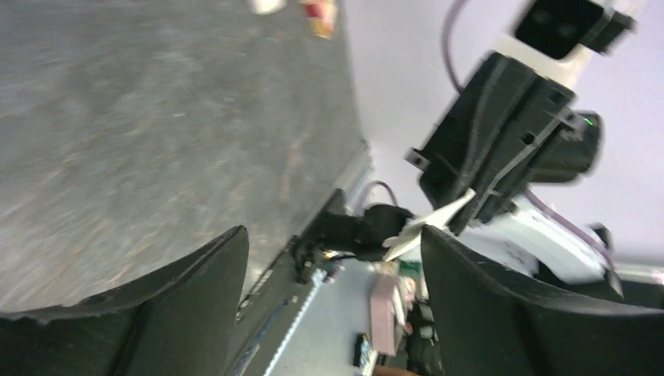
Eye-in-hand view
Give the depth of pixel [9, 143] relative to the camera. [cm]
approximately 19.6 centimeters
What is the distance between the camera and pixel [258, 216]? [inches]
approximately 16.7 inches
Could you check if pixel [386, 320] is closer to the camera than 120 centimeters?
yep
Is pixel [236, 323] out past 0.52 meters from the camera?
nope
